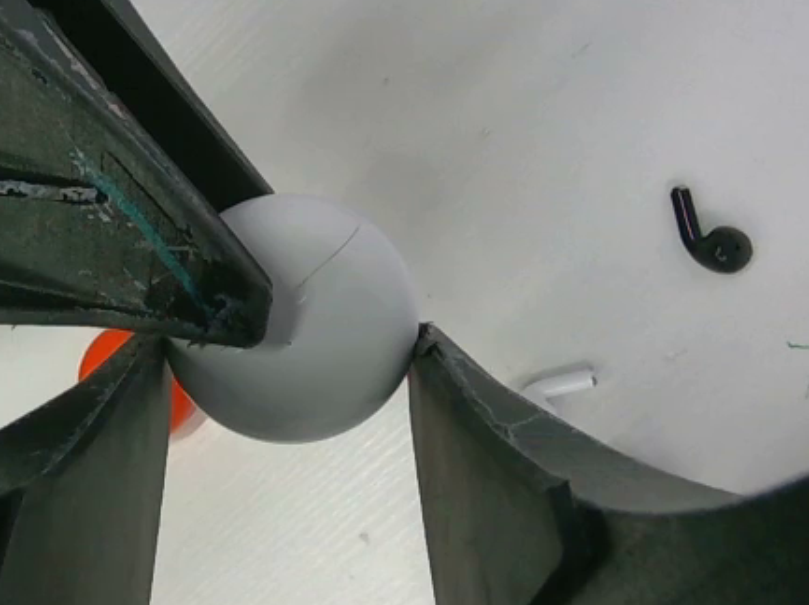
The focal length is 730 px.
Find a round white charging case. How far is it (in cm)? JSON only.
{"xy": [322, 292], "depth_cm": 13.1}
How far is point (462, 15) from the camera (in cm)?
27.3
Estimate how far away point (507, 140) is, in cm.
26.3
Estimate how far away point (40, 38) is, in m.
0.106
